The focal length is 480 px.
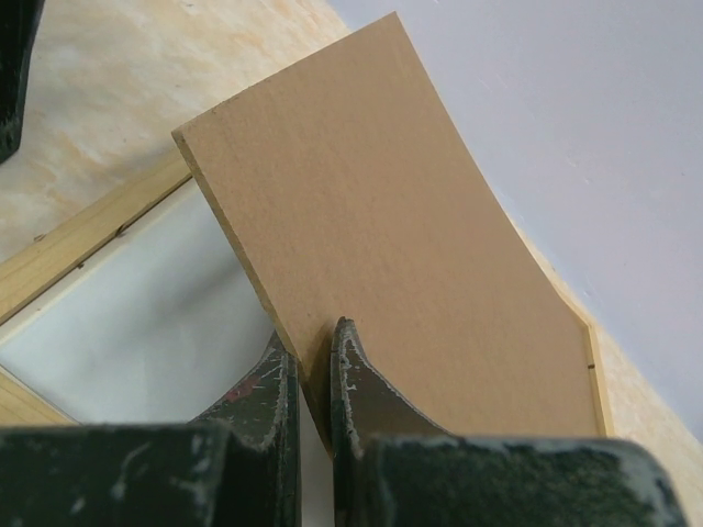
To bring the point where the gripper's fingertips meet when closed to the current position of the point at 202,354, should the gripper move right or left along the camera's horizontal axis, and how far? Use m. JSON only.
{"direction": "left", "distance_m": 0.057}

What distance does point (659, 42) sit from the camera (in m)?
0.486

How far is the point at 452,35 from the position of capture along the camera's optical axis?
21.87 inches

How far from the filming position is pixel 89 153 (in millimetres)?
231

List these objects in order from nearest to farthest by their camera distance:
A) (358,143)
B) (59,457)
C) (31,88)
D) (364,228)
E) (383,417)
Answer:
(59,457) → (383,417) → (364,228) → (358,143) → (31,88)

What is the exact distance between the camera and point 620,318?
613mm

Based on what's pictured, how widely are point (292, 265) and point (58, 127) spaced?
17.0 centimetres

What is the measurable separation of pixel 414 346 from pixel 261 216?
0.089 metres

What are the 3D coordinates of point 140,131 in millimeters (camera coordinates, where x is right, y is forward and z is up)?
(-118, 261, 74)

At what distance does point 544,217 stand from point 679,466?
31.2 centimetres

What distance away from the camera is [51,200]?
20.5 cm

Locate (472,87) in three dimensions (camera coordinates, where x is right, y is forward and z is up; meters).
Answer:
(0.144, 0.570, 0.210)

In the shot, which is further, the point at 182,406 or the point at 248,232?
the point at 182,406

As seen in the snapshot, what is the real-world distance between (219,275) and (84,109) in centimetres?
11.4

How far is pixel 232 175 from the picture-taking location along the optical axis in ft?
0.414

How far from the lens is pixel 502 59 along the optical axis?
546mm

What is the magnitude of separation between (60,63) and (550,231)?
1.779 ft

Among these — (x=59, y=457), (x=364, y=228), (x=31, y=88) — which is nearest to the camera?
(x=59, y=457)

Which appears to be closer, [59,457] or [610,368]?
[59,457]

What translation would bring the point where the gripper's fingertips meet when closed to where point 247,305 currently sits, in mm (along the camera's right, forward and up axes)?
(-44, 92, 0)

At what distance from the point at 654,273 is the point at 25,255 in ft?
2.069

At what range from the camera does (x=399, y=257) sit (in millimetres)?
203

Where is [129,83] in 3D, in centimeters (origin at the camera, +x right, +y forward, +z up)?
(-13.2, 27.6, 10.7)

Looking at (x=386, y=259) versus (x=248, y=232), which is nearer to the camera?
(x=248, y=232)

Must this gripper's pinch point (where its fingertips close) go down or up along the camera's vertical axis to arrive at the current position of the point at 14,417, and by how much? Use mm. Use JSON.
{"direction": "down", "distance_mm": 27}

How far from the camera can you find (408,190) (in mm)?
235

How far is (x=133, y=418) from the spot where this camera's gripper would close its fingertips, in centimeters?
8.7
